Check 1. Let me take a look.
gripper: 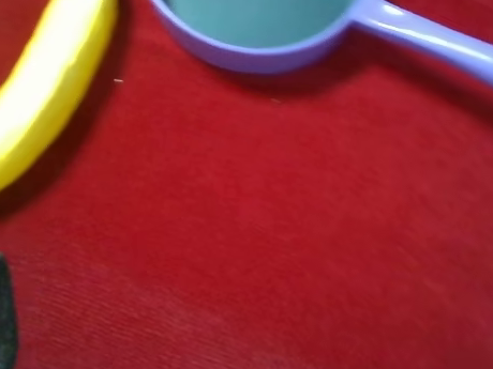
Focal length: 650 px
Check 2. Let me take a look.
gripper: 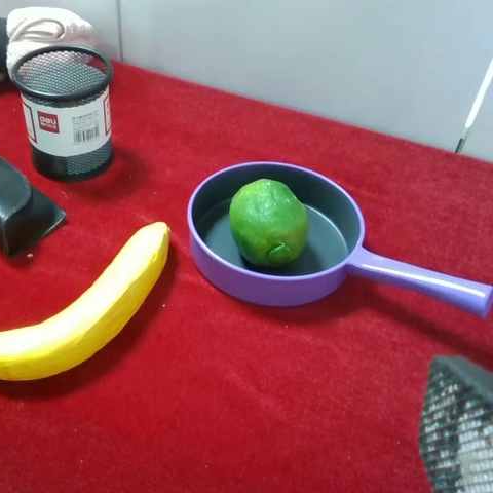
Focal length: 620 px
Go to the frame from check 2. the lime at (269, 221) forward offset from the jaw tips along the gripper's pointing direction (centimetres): 35.3
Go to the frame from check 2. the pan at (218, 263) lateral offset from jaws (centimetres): right: 4.9
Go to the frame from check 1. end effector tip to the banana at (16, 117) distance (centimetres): 26.6
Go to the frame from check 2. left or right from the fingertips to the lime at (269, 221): right
